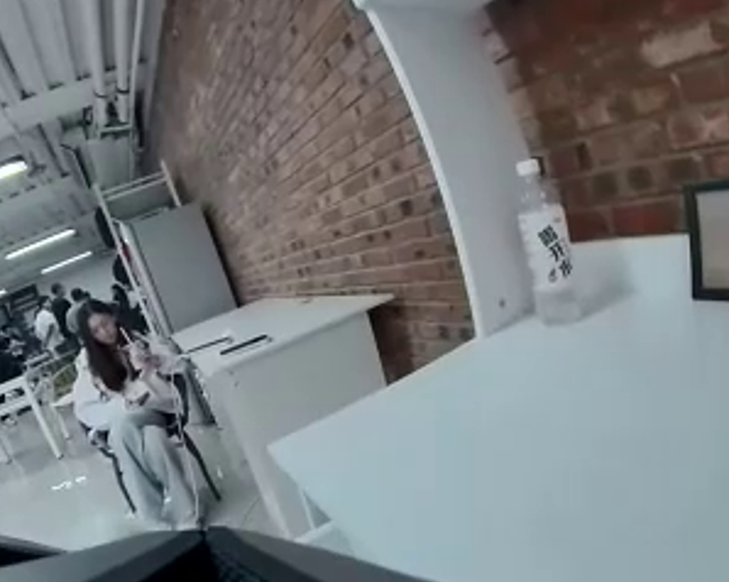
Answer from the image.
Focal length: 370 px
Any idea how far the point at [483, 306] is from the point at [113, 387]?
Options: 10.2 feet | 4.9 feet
4.9 feet

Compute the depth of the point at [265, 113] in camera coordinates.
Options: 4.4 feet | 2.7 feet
4.4 feet

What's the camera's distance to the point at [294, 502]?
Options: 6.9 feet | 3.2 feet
3.2 feet

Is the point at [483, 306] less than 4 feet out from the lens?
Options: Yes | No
Yes

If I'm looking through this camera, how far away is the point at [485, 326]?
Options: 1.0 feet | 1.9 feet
1.9 feet

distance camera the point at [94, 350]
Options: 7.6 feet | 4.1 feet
4.1 feet

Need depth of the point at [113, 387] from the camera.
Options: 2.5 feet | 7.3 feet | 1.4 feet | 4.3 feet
4.3 feet

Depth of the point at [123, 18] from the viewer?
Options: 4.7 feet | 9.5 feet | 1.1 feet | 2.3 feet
4.7 feet

